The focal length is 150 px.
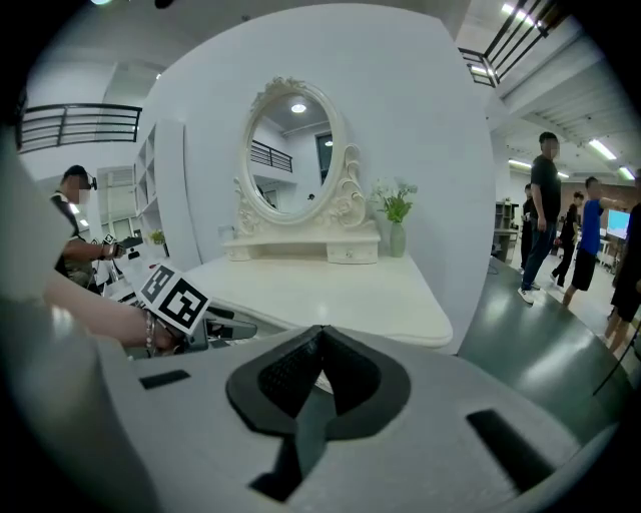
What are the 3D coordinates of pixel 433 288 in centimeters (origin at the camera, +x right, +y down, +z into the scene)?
(48.6, 15.6, 56.6)

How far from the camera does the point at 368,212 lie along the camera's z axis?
0.547 metres

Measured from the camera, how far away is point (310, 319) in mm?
263

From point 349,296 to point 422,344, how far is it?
0.567 ft

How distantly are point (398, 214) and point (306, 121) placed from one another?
0.554 metres

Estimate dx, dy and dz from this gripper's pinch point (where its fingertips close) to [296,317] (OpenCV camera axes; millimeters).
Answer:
(-42, 70, 165)

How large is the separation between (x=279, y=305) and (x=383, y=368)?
29.4cm

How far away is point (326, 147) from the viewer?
548mm

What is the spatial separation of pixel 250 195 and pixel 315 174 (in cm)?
34.0

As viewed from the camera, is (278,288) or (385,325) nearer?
(385,325)

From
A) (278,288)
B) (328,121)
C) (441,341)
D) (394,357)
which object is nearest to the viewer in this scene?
(394,357)

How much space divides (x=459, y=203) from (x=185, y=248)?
169.5 cm

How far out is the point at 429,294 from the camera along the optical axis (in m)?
0.280

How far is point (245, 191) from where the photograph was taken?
679 mm

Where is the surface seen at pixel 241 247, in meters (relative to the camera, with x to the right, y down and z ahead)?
(-0.374, -0.022, 0.649)

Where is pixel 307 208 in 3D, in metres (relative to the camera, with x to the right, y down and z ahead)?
(-0.061, -0.182, 0.610)

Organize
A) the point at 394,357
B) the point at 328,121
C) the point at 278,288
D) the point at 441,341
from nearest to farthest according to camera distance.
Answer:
the point at 394,357 → the point at 441,341 → the point at 278,288 → the point at 328,121

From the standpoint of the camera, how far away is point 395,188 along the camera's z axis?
395 mm

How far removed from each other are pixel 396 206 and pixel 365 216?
0.134 m

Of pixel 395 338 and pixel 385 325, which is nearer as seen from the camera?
pixel 395 338

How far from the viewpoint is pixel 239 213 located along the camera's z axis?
731 mm

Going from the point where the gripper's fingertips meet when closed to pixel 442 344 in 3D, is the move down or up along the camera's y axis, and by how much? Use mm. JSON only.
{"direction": "down", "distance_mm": 86}

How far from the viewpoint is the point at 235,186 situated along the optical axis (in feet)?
2.407

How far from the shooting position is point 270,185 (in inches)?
27.13

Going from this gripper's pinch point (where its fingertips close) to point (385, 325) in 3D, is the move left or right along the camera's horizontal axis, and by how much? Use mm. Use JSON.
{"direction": "right", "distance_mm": 111}

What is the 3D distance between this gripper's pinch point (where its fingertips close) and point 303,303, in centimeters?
21.9
